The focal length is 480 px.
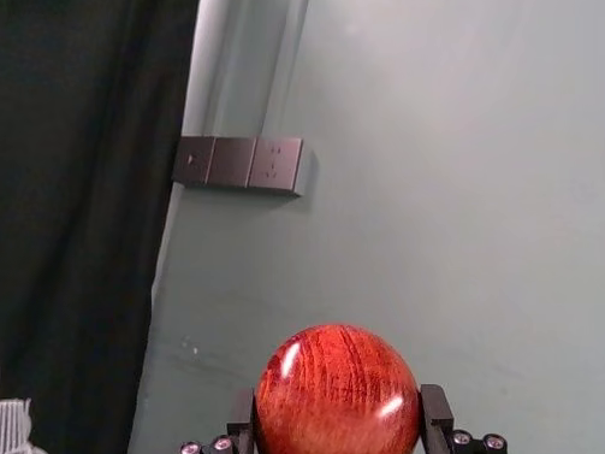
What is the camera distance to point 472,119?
67.3 centimetres

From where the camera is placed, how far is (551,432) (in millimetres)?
570

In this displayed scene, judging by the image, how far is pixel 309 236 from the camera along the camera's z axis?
0.764m

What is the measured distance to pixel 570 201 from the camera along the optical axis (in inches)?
23.69

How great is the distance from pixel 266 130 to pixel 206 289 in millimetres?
300

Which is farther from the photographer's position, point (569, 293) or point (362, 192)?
point (362, 192)

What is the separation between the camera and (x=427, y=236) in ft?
2.224

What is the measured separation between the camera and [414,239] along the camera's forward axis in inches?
26.99

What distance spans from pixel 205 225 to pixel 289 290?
213 mm

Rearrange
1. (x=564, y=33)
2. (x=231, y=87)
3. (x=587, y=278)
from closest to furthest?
(x=587, y=278), (x=564, y=33), (x=231, y=87)

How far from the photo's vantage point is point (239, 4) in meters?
0.902

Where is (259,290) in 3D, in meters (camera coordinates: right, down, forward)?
(-0.072, 0.107, 0.792)

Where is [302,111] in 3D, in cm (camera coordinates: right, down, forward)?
(0.0, -19.5, 80.3)

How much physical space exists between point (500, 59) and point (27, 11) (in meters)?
0.705

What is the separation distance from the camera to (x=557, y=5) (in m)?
0.644

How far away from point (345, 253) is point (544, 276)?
0.905 feet

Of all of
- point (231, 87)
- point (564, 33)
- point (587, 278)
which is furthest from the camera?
point (231, 87)

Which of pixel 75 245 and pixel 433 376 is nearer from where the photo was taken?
pixel 433 376

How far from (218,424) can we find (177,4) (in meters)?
0.743

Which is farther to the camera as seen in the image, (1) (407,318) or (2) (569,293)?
(1) (407,318)

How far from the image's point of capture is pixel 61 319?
0.777 metres

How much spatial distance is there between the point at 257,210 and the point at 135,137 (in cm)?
25.1

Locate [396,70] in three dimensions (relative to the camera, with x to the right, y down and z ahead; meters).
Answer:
(0.146, -0.244, 0.737)
